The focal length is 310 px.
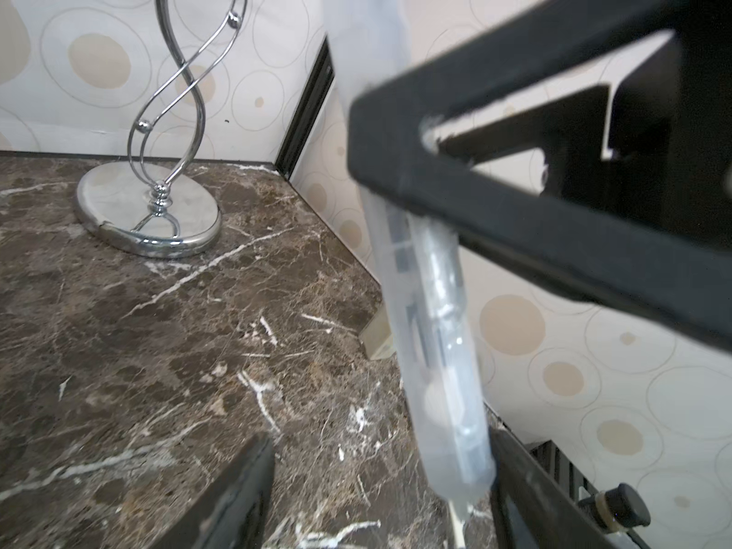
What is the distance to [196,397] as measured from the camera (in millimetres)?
284

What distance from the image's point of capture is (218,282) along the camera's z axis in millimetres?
377

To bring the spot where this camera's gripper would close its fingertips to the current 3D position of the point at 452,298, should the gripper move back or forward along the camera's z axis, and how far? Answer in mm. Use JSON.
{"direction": "back", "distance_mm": 31}

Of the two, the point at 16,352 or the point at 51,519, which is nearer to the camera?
the point at 51,519

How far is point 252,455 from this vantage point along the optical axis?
82 mm

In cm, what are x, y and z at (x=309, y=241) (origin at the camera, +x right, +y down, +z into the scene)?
(-9.5, -5.3, 52.6)

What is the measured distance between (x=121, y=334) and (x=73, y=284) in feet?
0.209

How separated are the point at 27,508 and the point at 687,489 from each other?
73.8 centimetres

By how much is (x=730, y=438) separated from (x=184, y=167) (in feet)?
2.568

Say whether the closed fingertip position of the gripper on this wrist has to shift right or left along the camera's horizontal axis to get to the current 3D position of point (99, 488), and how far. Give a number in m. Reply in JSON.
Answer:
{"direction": "left", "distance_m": 0.186}

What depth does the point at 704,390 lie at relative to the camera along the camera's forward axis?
1.300ft

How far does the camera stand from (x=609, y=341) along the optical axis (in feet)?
1.453

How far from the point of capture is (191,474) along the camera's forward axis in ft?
0.810

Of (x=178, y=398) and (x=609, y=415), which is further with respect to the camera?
(x=609, y=415)

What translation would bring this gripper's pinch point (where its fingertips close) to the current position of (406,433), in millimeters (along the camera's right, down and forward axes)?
(47, 133, 281)

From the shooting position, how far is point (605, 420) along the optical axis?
0.471m

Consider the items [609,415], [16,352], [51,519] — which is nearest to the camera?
[51,519]

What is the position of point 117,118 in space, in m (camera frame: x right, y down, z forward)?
(-0.334, -0.198, 0.428)

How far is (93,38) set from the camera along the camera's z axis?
358mm

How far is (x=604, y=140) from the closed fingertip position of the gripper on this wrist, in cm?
11.9

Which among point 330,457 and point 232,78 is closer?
point 330,457

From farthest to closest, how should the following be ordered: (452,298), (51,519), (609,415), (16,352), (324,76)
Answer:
(324,76), (609,415), (16,352), (51,519), (452,298)

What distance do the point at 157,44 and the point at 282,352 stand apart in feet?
1.309

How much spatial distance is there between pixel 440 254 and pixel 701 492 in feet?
2.175

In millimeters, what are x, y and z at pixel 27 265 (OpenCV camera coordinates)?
(-299, -8, 284)

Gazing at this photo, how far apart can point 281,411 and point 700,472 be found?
58.9cm

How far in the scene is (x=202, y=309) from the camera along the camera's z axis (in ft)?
1.128
